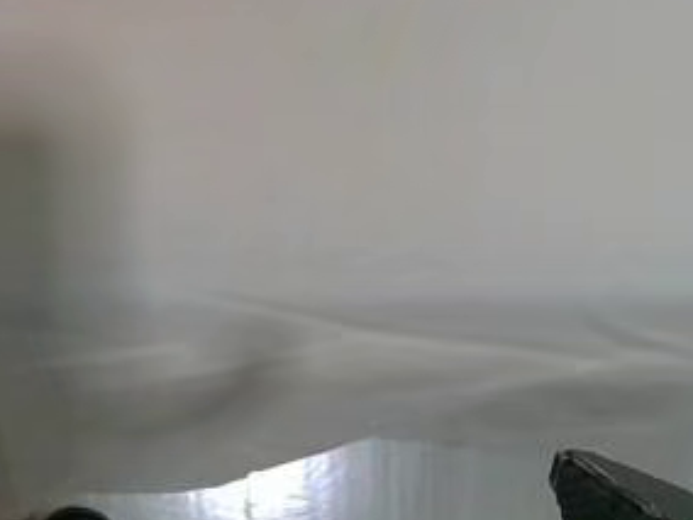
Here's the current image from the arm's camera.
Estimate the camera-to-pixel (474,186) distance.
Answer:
0.253 meters.
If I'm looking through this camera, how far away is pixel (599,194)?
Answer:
0.263 meters.
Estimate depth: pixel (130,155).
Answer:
0.227 meters.
